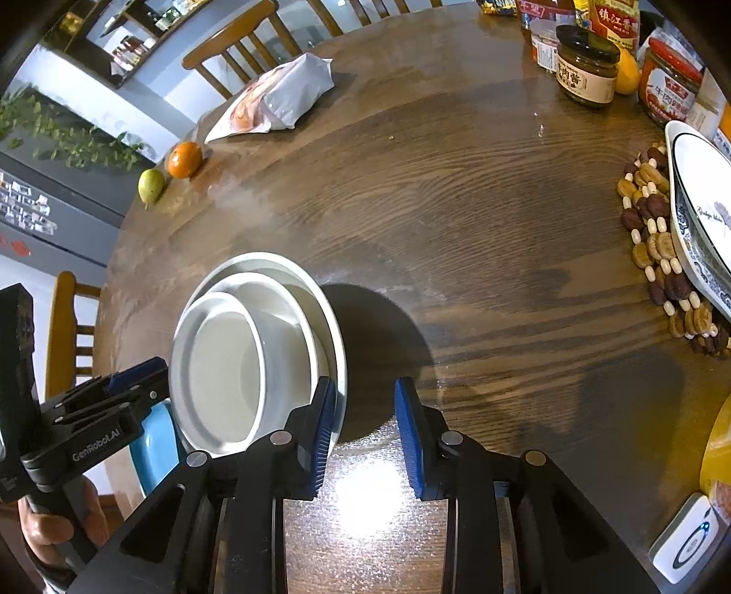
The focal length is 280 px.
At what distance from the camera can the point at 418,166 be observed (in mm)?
191

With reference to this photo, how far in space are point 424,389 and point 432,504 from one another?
0.237ft

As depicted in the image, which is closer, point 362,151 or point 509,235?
point 509,235

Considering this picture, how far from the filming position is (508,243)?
0.15 metres

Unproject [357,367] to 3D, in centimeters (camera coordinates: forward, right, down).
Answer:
(17.5, -0.4, 3.5)

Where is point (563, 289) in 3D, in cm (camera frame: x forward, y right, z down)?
(13.5, 11.7, -1.4)

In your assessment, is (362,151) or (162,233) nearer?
(362,151)

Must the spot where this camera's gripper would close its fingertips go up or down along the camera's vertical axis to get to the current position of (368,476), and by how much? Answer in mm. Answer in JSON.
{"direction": "down", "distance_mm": 66}

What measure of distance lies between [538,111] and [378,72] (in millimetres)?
192

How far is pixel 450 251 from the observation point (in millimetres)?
168

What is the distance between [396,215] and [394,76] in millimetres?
201

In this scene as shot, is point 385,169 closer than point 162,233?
Yes

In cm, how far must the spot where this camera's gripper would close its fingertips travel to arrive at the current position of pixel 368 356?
4.5

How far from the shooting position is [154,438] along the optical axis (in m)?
0.23

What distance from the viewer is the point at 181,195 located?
350 millimetres

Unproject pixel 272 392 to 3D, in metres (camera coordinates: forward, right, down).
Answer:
(0.112, -0.039, 0.034)

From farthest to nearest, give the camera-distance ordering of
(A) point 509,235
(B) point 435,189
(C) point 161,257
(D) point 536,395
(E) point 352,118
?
(C) point 161,257 → (E) point 352,118 → (B) point 435,189 → (A) point 509,235 → (D) point 536,395

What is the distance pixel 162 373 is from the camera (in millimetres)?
151

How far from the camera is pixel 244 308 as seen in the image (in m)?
0.12

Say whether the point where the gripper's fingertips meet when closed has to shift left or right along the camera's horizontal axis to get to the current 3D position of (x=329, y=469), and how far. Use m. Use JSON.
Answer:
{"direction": "left", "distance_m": 0.023}

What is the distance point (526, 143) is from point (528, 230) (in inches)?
3.18

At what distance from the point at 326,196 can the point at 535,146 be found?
174mm

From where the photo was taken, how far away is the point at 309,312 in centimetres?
13.6

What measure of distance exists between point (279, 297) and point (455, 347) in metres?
0.10

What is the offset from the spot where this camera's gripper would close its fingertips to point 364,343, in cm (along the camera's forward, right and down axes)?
(4.7, 0.0, -1.7)

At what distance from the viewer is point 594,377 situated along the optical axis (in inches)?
4.59

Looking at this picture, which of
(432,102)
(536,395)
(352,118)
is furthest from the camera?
(352,118)
